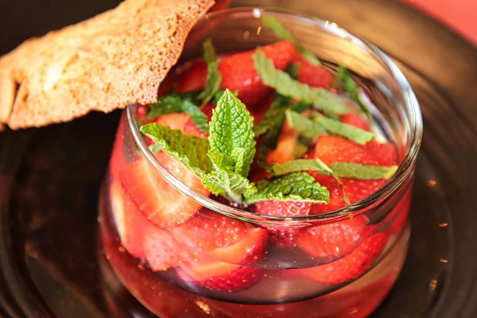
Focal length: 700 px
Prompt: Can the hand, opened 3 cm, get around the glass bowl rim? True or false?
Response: False

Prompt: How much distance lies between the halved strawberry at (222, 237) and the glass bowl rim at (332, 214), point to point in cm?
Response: Approximately 2.9 cm

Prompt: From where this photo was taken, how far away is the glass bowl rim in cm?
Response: Approximately 17.5 cm

